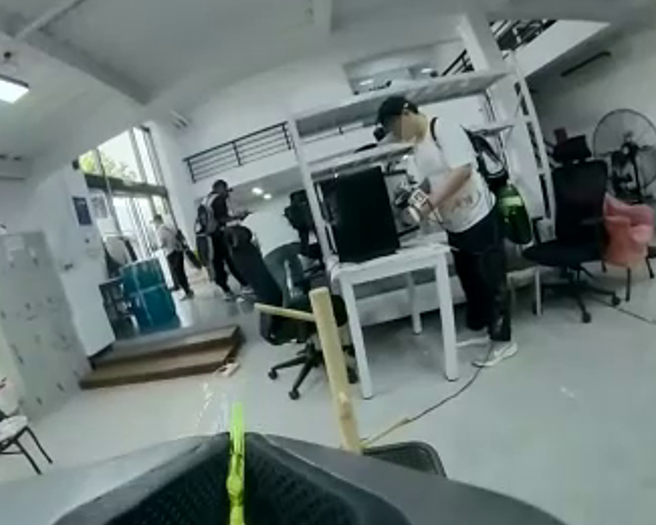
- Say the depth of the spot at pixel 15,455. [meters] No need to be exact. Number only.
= 1.2
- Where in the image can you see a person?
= 445,211
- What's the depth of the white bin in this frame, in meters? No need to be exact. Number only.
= not in the image
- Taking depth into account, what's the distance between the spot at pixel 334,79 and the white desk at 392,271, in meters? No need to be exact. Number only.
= 7.0
